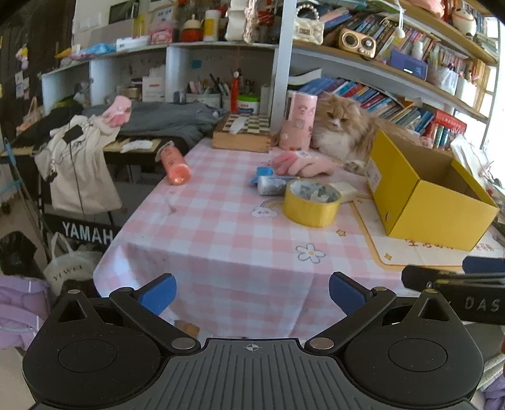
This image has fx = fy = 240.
**Question:** Claim one: the ginger cat sits left of the orange bottle at (174, 164). Claim two: the ginger cat sits right of the orange bottle at (174, 164). Which claim is false, the second claim or the first claim? Return JSON.
**Answer:** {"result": "the first claim"}

**Question:** On which side should I place a label so it stays clear of the ginger cat, left or right? Return JSON.
**Answer:** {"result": "left"}

**Question:** Using only one horizontal arrow key, which one, right or left, walks a crosshair from the orange bottle at (174, 164) onto the pink glove? Return JSON.
**Answer:** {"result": "right"}

**Question:** Which vertical edge of the picture, right or left, is furthest from the open yellow box at (423, 195)? Return JSON.
**Answer:** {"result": "left"}

